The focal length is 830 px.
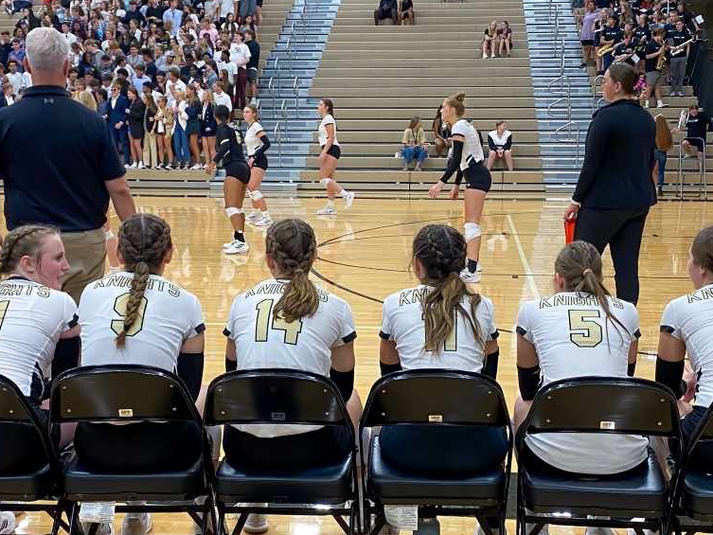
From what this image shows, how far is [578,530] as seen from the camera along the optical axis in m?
3.15

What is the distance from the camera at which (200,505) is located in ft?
8.93

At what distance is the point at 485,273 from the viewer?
7.93 meters

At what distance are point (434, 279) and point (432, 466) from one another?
66 centimetres

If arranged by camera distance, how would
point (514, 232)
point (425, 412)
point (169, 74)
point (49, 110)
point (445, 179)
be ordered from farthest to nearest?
point (169, 74)
point (514, 232)
point (445, 179)
point (49, 110)
point (425, 412)

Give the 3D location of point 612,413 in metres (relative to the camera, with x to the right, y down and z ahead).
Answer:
(0.75, 0.43, 2.44)

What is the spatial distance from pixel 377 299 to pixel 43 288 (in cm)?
417

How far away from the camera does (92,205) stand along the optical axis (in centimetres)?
390

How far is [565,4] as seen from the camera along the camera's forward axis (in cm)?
2111

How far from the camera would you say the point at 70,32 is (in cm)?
1920

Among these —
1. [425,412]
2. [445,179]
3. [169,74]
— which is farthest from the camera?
[169,74]

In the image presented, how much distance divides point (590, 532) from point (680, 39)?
16.2m

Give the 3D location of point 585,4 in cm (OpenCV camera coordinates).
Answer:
(545, -626, 1977)

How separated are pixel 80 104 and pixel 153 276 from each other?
4.34 feet

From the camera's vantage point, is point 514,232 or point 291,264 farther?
point 514,232

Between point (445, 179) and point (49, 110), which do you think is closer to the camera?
point (49, 110)

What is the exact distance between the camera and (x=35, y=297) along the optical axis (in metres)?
2.87

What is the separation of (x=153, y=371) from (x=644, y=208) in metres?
3.49

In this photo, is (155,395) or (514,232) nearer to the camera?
(155,395)

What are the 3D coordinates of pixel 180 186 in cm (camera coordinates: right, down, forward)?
(-336, -155, 1597)

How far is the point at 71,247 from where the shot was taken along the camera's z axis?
386cm

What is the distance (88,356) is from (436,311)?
117 cm

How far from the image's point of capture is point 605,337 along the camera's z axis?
267cm
